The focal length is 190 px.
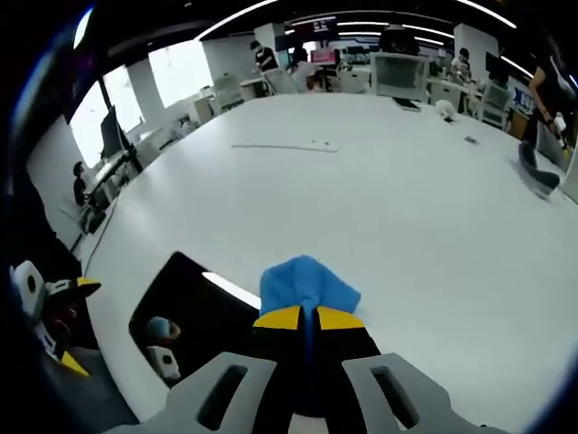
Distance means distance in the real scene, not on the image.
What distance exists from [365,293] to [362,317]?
0.083 ft

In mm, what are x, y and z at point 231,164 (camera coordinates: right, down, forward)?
(-131, -120, 417)

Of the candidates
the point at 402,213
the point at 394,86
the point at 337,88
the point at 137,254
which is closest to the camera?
the point at 402,213

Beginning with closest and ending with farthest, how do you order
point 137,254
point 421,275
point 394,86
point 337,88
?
point 421,275
point 137,254
point 394,86
point 337,88

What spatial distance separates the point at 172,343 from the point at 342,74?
2.854 metres

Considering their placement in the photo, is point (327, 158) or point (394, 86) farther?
point (394, 86)

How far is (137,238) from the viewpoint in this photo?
0.316 m

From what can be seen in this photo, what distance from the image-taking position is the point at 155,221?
33.9cm

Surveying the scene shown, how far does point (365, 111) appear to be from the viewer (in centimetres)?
53.2

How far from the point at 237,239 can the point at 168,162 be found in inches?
20.95

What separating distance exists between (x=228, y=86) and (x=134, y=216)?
3.518 m

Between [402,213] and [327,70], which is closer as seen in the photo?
[402,213]

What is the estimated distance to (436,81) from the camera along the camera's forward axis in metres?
1.371

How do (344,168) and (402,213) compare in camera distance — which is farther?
(344,168)

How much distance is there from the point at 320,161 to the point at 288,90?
1802mm

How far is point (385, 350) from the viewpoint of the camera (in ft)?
0.416

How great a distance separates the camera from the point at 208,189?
36.3 cm

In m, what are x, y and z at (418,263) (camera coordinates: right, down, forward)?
(0.143, 0.051, 0.176)

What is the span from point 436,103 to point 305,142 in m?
0.596

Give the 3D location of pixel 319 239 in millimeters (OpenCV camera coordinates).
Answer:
(37, 27, 229)

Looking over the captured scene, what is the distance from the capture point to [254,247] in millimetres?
240

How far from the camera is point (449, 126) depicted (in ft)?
1.335

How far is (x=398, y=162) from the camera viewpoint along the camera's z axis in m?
0.307
